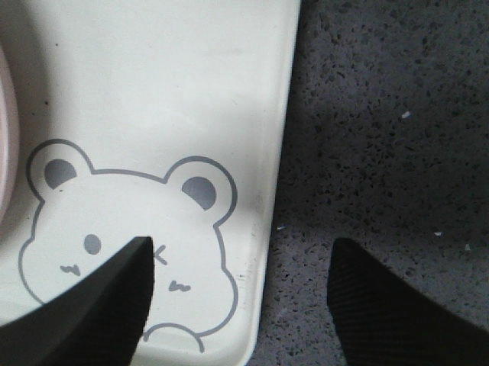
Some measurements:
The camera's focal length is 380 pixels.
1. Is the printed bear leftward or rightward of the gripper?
left
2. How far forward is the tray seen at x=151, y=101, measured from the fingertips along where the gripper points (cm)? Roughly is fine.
approx. 7 cm
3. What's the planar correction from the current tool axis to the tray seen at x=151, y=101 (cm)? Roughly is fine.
left: 4 cm, up: 4 cm
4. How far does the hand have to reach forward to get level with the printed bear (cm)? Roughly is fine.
approx. 6 cm
